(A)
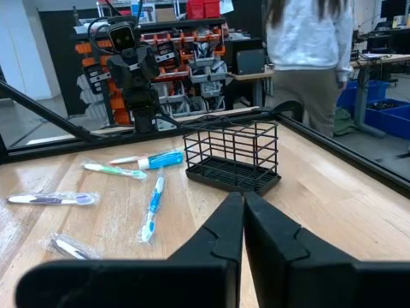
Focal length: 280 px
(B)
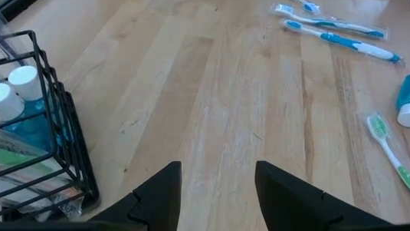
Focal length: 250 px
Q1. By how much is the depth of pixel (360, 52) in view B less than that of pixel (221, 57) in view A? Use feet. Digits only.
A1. 6.1

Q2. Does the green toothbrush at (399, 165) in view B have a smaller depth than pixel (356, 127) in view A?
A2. yes

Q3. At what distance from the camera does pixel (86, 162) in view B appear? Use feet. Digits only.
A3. 0.8

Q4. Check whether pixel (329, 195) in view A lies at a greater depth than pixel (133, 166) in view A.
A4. no

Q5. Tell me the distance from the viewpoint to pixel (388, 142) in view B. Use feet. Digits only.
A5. 1.0

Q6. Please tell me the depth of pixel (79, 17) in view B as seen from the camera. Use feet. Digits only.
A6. 1.4

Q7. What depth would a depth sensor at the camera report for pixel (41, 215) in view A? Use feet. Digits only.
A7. 1.5

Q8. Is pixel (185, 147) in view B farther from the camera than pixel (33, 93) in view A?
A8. no

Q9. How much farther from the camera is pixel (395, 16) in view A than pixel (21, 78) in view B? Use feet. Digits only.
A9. 14.0

